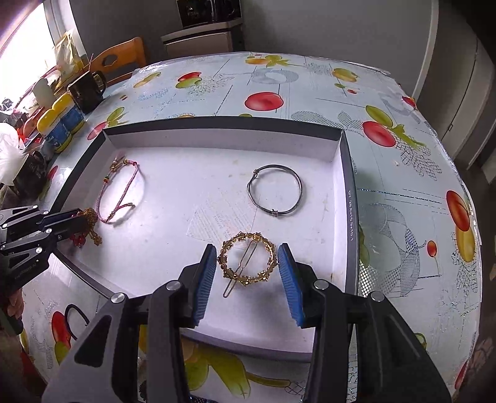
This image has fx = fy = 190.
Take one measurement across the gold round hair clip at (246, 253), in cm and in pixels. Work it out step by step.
Physical span ≈ 3.7 cm
Edge pixels: (243, 232), (251, 283)
Span in pixels = √((251 - 243)² + (283 - 232)²) = 52 px
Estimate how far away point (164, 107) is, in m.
0.269
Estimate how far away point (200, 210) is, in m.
0.157
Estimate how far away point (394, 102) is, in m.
0.240
